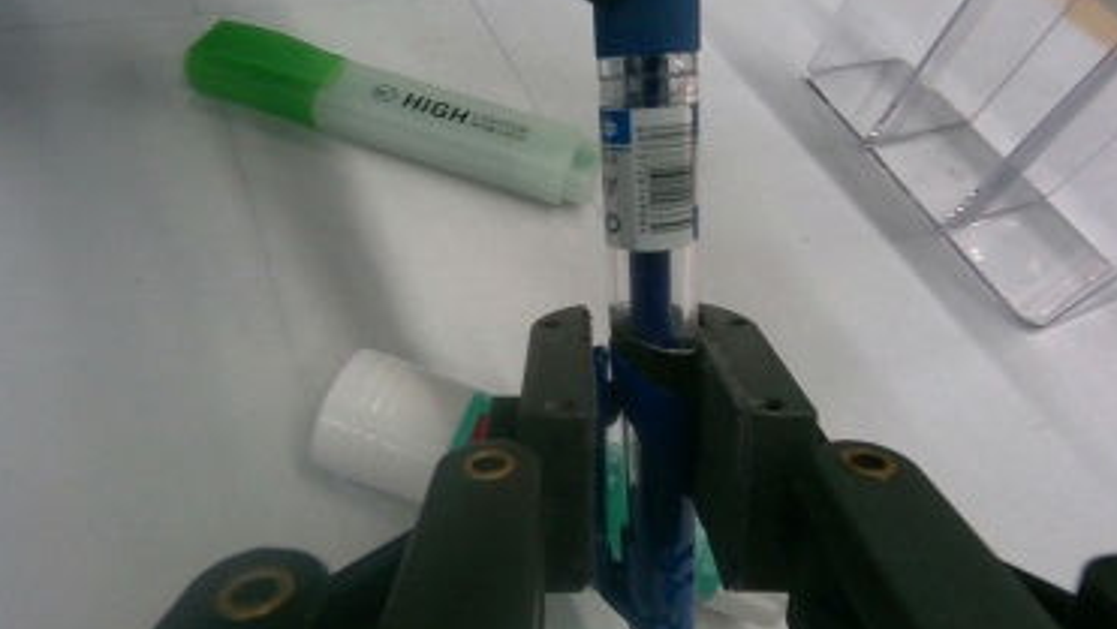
Measure the green highlighter for me, longest side.
A. 4.6 in
B. 2.3 in
C. 9.2 in

A

Looking at the picture, what's the actual width of the green highlighter?
A. 3.3 in
B. 6.3 in
C. 0.9 in
D. 1.7 in

C

The pen and the green highlighter: which is further from the camera?
A. the pen
B. the green highlighter

B

Now find how far the green highlighter near [386, 109] is from the pen near [645, 191].
A. 4.9 in
B. 2.4 in

A

